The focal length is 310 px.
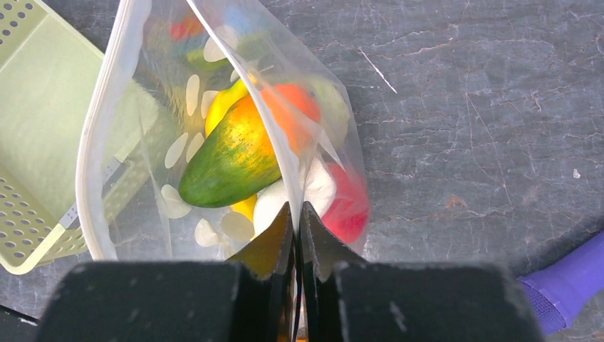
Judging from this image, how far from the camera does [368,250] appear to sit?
0.328 m

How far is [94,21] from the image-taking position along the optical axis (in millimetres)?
400

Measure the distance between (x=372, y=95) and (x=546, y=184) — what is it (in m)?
0.201

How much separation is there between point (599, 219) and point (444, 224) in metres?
0.148

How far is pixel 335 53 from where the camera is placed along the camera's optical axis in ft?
1.172

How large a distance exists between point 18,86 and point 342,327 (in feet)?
1.769

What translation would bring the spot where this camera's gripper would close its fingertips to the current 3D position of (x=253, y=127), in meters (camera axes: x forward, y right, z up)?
(0.061, -0.031, 0.047)

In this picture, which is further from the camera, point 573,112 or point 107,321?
point 573,112

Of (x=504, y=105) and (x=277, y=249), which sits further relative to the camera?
(x=504, y=105)

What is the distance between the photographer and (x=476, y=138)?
32.8 centimetres

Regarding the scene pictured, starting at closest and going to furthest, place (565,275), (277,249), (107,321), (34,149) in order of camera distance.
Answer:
(107,321)
(277,249)
(565,275)
(34,149)

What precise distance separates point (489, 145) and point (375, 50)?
0.534 ft

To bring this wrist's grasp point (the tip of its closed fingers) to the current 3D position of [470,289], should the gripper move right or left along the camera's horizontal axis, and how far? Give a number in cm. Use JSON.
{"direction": "right", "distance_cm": 1.9}

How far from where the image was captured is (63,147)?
38.1cm

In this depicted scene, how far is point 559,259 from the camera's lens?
1.003 ft

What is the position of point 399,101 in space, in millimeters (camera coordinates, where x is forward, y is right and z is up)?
(342, 111, 79)

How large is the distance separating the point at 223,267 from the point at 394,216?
318mm

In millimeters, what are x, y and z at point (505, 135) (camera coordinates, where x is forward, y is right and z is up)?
(325, 218, 39)

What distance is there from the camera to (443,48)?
34.3 cm

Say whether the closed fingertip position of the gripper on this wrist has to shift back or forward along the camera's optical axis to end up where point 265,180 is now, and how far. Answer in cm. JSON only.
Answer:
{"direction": "forward", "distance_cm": 7.6}

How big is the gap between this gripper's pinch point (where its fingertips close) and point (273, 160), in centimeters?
7.7

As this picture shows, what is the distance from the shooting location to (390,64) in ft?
1.142

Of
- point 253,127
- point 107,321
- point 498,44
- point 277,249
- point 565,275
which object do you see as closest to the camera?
point 107,321

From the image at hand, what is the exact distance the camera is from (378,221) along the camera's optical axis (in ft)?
1.084

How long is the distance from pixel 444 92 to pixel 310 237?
1.008 ft

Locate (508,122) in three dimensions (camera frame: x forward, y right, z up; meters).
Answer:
(0.326, 0.223, 0.053)

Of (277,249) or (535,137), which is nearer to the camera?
(277,249)
